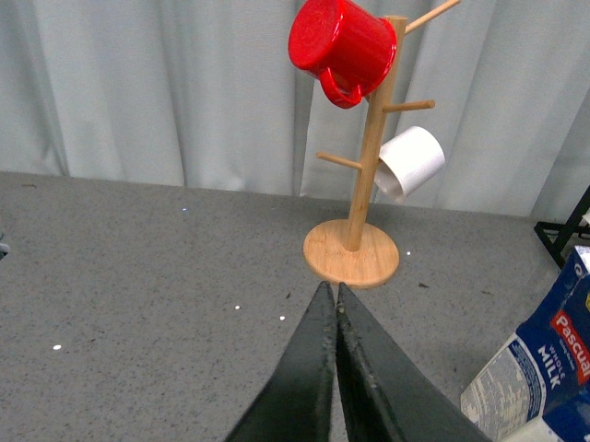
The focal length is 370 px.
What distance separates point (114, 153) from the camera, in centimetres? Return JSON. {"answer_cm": 59.7}
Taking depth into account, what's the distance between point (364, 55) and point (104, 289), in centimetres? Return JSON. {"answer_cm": 37.7}
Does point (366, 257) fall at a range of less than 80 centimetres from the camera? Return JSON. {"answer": true}
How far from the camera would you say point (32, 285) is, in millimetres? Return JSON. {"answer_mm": 428}
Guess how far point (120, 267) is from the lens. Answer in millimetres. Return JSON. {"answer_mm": 461}
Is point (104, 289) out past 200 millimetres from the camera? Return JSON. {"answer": true}
